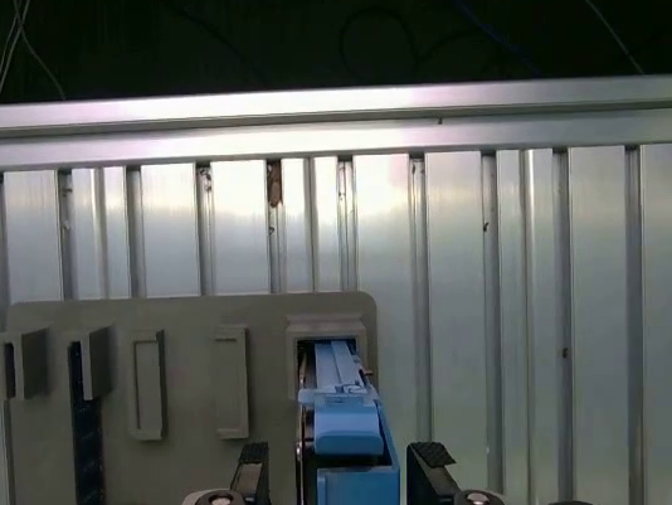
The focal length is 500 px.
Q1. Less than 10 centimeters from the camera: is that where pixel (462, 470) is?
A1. no

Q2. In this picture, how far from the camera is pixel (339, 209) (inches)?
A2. I'd estimate 11.2 inches.

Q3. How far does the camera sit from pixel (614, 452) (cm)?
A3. Maybe 28.6 centimeters.

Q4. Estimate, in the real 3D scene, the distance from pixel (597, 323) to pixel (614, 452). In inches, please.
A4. It's about 2.9 inches.

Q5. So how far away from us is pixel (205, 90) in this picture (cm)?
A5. About 110.8 centimeters from the camera.

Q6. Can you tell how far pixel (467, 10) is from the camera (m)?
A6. I'd say 1.115 meters.

